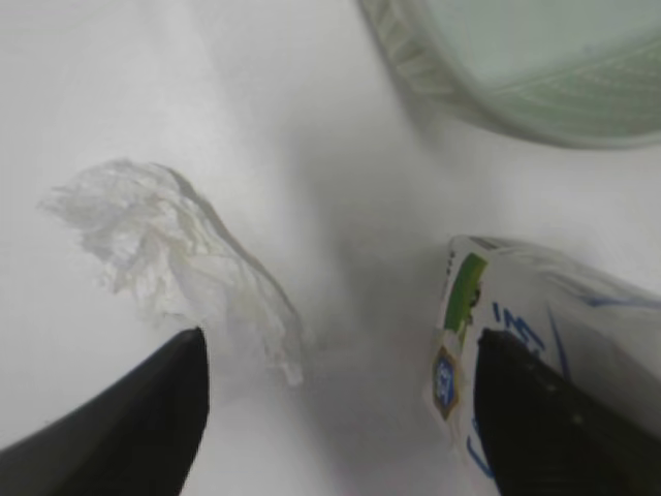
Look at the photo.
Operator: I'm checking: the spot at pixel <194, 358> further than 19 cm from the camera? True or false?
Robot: false
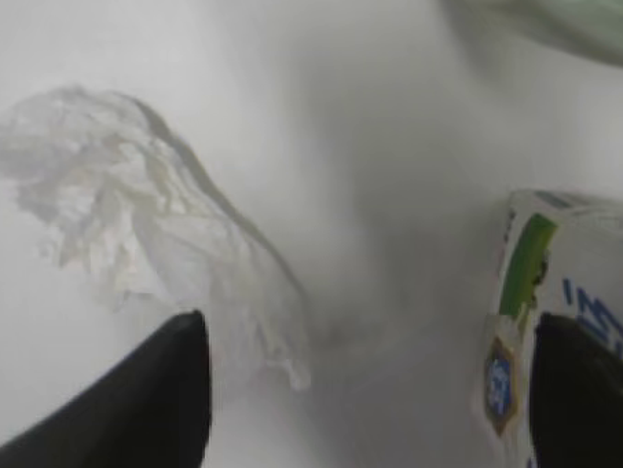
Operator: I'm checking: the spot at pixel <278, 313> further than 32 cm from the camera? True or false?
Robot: false
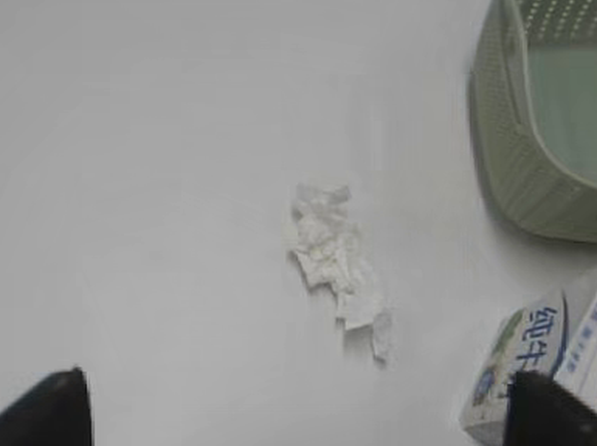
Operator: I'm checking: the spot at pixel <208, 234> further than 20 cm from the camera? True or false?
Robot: true
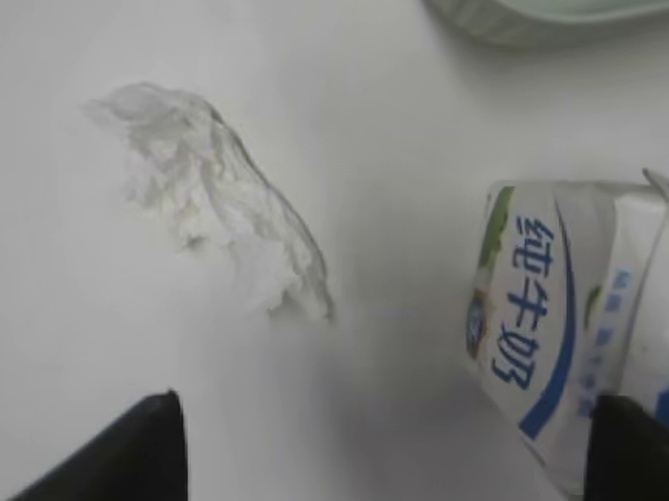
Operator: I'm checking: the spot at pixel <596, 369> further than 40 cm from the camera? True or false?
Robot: false
